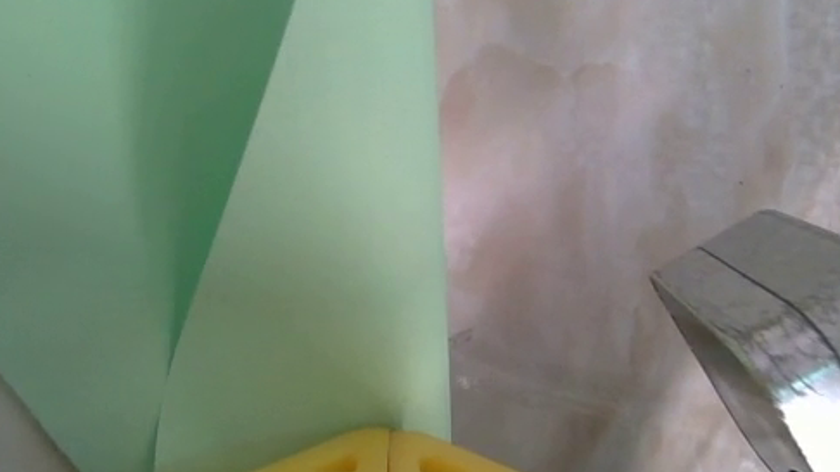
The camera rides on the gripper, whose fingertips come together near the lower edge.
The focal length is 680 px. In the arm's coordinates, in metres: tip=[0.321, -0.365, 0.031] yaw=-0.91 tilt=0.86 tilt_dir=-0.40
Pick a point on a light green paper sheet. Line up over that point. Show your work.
Light green paper sheet: pixel (47, 114)
Where the gripper would land: (326, 435)
Offset right in the image ≈ -0.039 m
Offset up in the image ≈ 0.046 m
Image right, in the arm's axes = (cos(yaw), sin(yaw)) = (cos(-0.91), sin(-0.91)) = (0.614, -0.790)
Image up, in the arm's axes = (-sin(yaw), cos(yaw)) = (0.790, 0.614)
Move = offset right × image right + offset up × image up = -0.039 × (0.614, -0.790) + 0.046 × (0.790, 0.614) = (0.012, 0.059) m
New position = tip + move = (0.321, -0.365) + (0.012, 0.059) = (0.333, -0.306) m
Length of the move = √(0.012² + 0.059²) = 0.060 m
Lined up before moving (within 0.02 m)? 0.060 ≥ 0.02, so no
